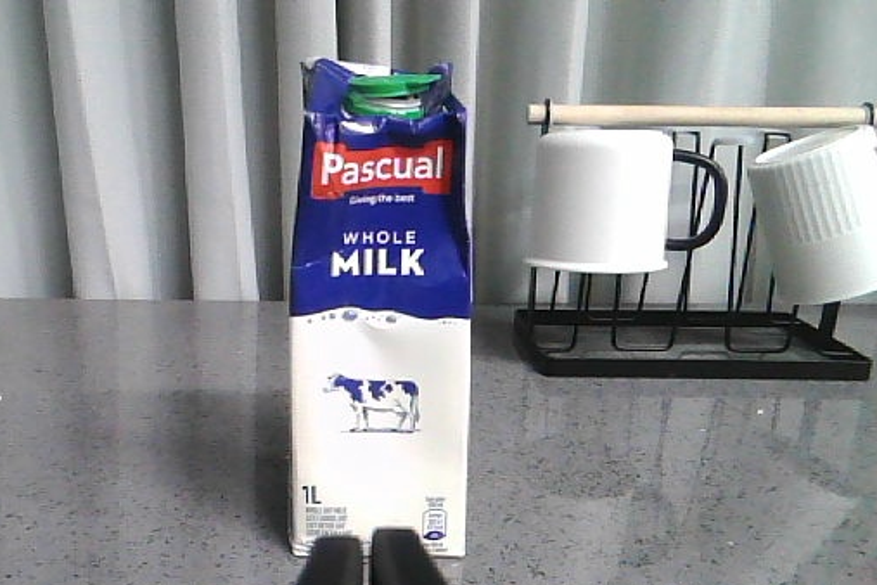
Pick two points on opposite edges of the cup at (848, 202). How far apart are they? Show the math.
Physical span ≈ 10.4 cm
Endpoints: (836, 131), (864, 293)
Apparent span = √((864 - 836)² + (293 - 131)²) = 164 px
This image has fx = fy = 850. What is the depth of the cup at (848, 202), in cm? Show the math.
Distance = focal length · physical span / apparent span = 850 · 10.4 / 164 = 53.9 cm
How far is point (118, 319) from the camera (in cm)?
70.5
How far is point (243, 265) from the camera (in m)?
0.770
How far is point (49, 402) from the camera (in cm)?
53.0
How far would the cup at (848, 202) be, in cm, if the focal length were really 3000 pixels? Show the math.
Distance = focal length · physical span / apparent span = 3000 · 10.4 / 164 = 190.2 cm
